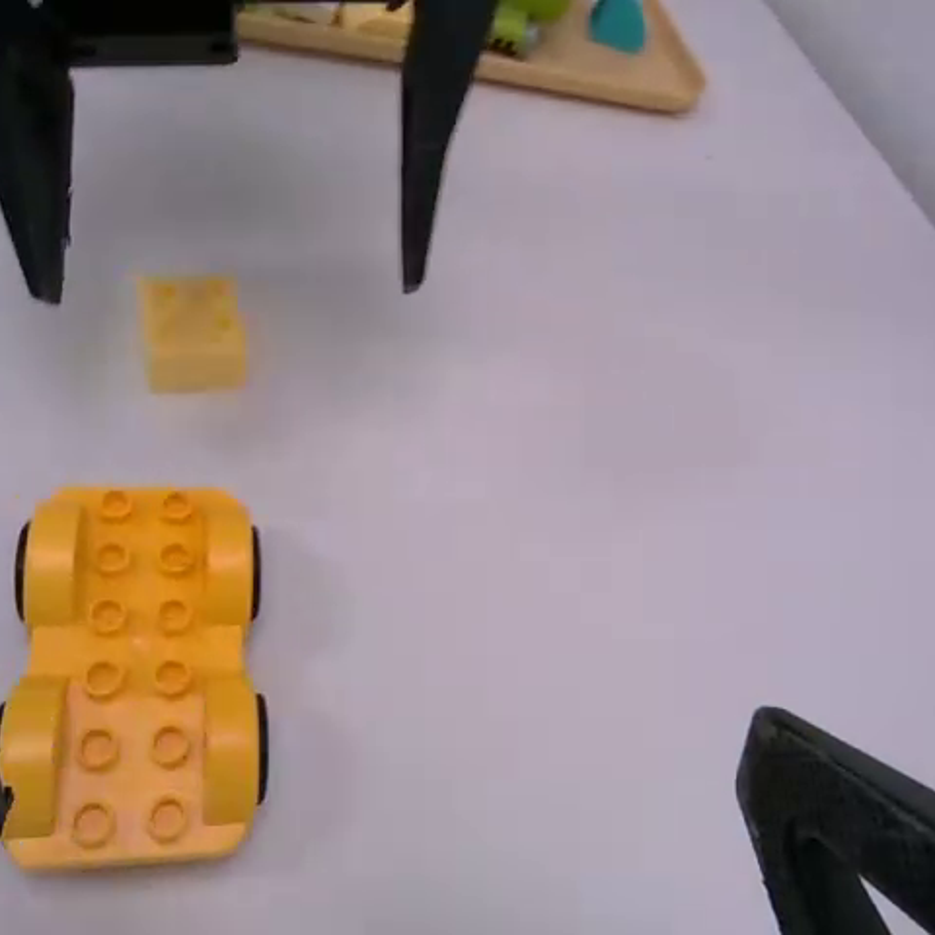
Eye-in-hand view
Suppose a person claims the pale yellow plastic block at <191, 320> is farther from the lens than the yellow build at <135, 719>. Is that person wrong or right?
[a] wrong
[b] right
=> b
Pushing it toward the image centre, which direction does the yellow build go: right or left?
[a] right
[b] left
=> a
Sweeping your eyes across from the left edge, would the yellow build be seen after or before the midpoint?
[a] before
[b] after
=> a
